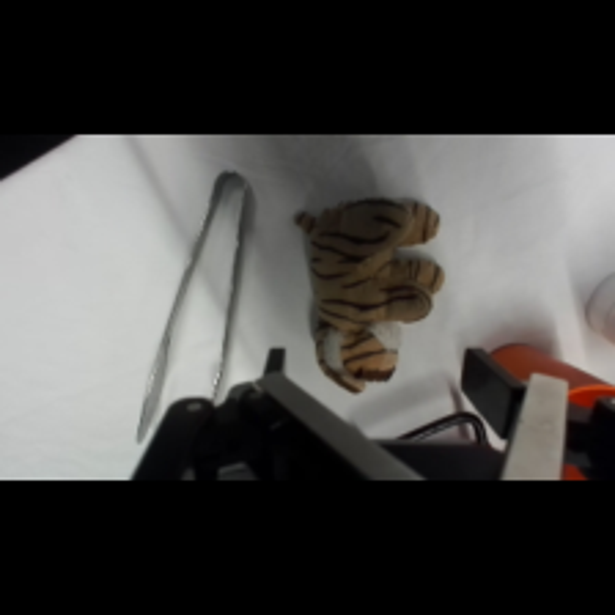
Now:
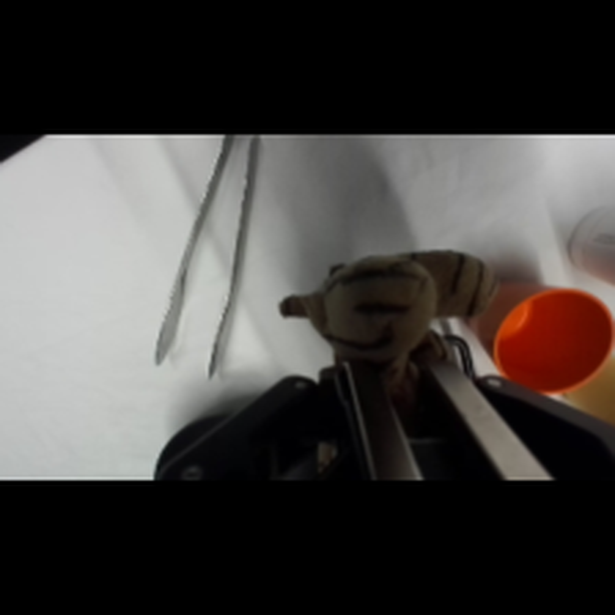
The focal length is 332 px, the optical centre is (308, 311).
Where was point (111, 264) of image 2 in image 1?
[81, 331]
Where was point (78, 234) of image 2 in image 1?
[40, 299]
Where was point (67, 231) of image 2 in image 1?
[27, 296]
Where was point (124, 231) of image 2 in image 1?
[96, 296]
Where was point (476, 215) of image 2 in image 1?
[492, 279]
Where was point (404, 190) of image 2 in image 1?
[416, 253]
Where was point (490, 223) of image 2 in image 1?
[506, 288]
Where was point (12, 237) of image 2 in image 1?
out of view
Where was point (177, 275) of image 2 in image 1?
[159, 343]
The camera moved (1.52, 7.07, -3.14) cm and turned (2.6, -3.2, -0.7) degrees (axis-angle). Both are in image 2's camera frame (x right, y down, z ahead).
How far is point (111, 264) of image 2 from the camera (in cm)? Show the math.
Same point in image 1: (81, 331)
Lens distortion: small
Without the rotation = (81, 331) rotated by (-2.6, 3.2, 0.7) degrees = (106, 343)
Shift in y = 343 − 264 = 79 px
Pixels from centre = 343 − 311 = 32 px
Depth = (focal length × move down − pixels from centre × move ahead) ÷ shift = (332 × 7.07 − 32 × (-3.14)) ÷ 79 = (2347.24 − (-100.48)) ÷ 79 = 2447.72 ÷ 79 = 31.0 cm
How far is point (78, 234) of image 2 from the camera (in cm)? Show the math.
Same point in image 1: (40, 299)
Lens distortion: small
Without the rotation = (40, 299) rotated by (-2.6, 3.2, 0.7) degrees = (70, 311)
Shift in y = 311 − 234 = 77 px
Pixels from centre = 311 − 311 = 0 px
Depth = (focal length × move down − pixels from centre × move ahead) ÷ shift = (332 × 7.07 − 0 × (-3.14)) ÷ 77 = (2347.24 − 0) ÷ 77 = 2347.24 ÷ 77 = 30.5 cm
